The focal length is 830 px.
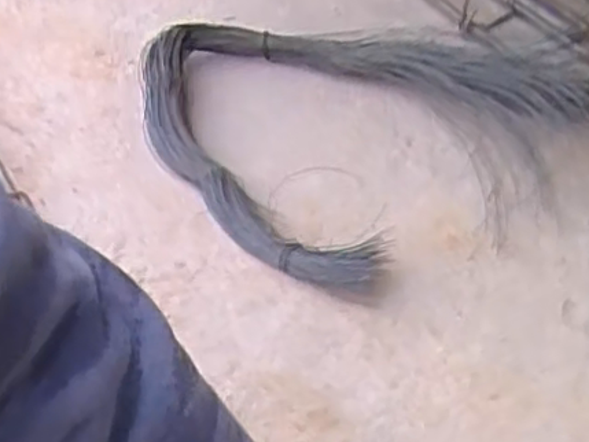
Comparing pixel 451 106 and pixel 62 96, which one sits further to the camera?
pixel 62 96

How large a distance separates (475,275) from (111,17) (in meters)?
0.543

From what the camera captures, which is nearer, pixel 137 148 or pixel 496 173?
pixel 496 173

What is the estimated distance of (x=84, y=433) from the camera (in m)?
0.221

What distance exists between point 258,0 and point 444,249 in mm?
440

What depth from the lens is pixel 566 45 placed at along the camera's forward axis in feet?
2.492

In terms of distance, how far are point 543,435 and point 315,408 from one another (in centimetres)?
16.0

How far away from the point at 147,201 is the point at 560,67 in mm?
407

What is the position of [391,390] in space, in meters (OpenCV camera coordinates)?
(0.072, 0.125, 0.613)

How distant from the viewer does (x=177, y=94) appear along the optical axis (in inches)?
32.44

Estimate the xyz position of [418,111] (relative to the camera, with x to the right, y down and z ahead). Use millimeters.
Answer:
(120, -106, 809)

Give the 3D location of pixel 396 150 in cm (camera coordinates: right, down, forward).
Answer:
(9.7, -6.7, 78.9)

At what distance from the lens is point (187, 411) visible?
24.2 cm

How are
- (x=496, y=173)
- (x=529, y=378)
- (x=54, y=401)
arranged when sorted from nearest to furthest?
(x=54, y=401) < (x=529, y=378) < (x=496, y=173)

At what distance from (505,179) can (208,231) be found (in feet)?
0.874

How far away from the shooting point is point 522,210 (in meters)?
0.718

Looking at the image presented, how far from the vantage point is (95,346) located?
235 mm

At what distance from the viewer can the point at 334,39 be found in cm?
89.3

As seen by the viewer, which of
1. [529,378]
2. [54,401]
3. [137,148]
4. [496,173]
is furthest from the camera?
[137,148]

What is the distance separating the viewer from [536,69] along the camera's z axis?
0.791 metres

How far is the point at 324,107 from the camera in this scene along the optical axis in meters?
0.846

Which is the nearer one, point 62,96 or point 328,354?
point 328,354
